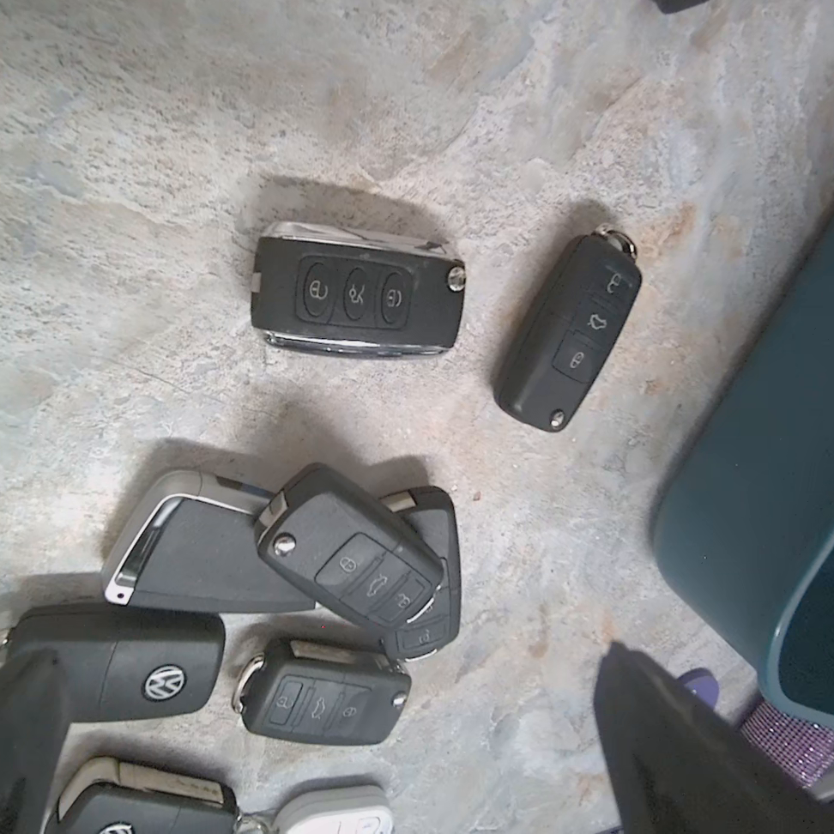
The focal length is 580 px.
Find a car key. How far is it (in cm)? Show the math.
Position in the image: (582, 306)
Edge pixels: (531, 307), (612, 347)
Size in the image = √((612 − 531)² + (347 − 307)²) = 90 px
Physical size ≈ 3.2 cm
Distance from the camera = focal length × physical size / size in the image = 580 × 3.2 / 90 = 20.6 cm
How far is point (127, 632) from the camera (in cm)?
17.1
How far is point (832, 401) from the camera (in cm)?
20.8
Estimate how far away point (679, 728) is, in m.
0.07
